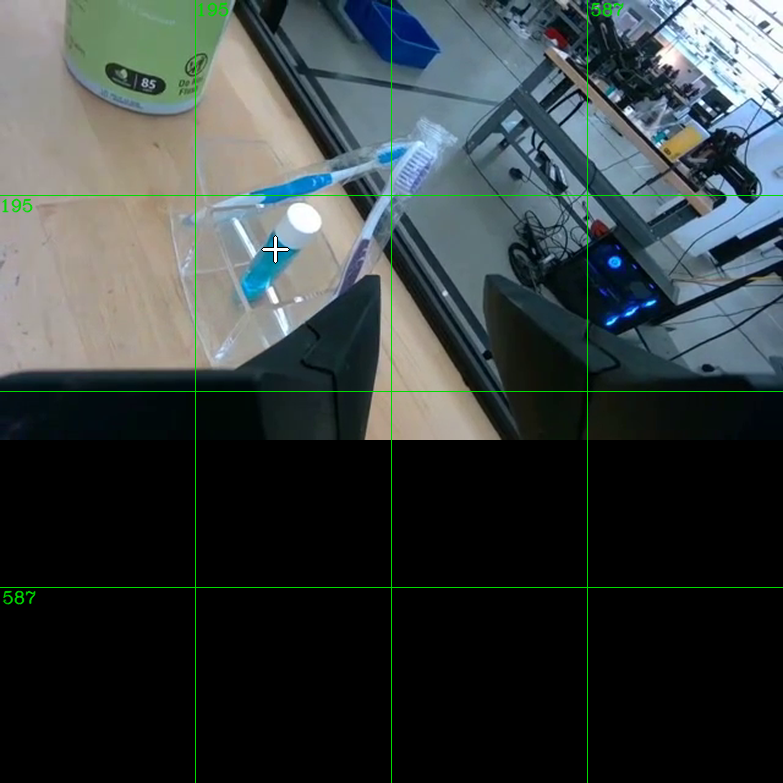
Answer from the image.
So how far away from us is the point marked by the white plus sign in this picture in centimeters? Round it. 25cm
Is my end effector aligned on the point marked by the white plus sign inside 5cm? No
